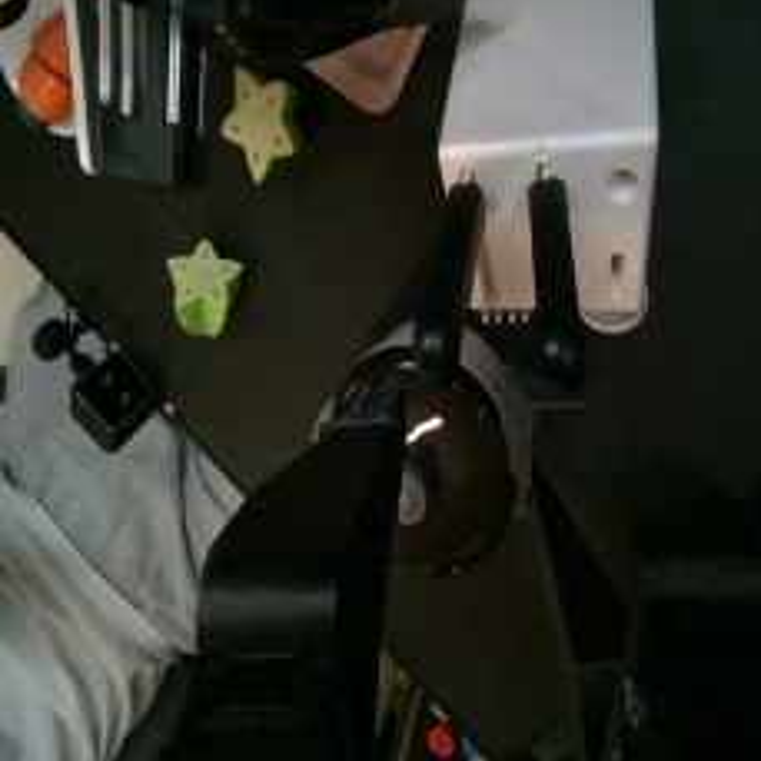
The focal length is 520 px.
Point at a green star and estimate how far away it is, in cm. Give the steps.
Location: (207, 280)
Endpoints: (169, 280), (234, 296)
Size in the image = sqrt((234 - 169)**2 + (296 - 280)**2) = 67 px
True size ~ 4.4 cm
Depth = focal length * true size / size in the image = 520 * 4.4 / 67 = 34.1 cm
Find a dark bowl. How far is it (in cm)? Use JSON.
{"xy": [433, 486], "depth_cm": 28.5}
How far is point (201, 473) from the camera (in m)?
0.668
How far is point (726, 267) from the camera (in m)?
0.278
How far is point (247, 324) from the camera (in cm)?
38.8
